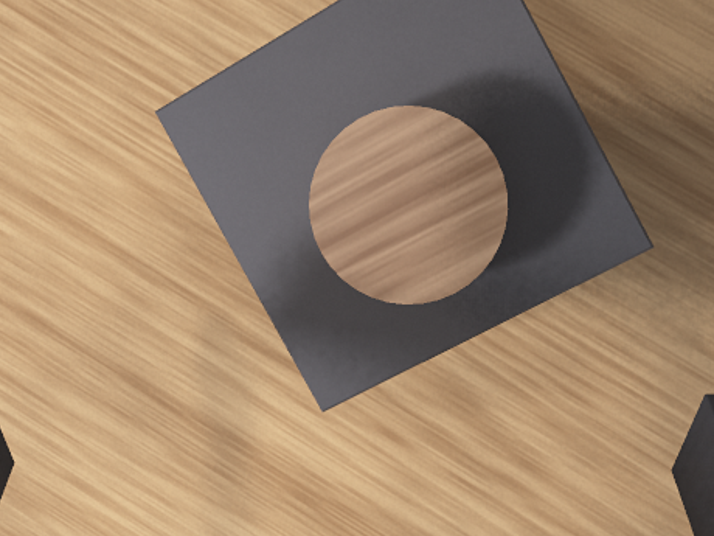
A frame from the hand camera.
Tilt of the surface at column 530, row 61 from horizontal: 0 degrees
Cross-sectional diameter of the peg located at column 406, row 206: 31 mm
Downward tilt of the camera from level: 78 degrees
